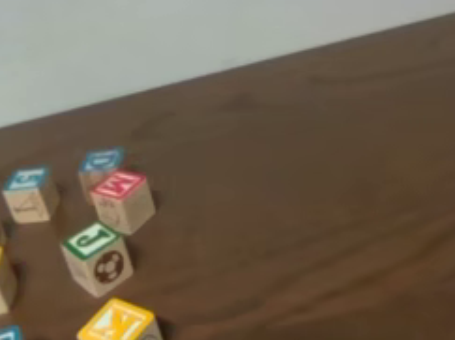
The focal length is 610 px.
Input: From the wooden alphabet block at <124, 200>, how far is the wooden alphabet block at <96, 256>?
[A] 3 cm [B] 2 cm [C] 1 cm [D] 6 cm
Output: [D] 6 cm
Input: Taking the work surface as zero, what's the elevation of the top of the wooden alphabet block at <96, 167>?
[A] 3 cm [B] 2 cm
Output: [A] 3 cm
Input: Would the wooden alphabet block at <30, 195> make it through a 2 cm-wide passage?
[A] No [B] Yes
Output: [A] No
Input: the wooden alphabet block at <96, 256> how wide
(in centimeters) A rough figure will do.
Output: 4 cm.
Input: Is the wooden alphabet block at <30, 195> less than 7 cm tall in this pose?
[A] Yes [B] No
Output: [A] Yes
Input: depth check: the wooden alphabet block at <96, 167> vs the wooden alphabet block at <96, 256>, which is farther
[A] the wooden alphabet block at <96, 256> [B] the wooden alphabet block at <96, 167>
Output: [B] the wooden alphabet block at <96, 167>
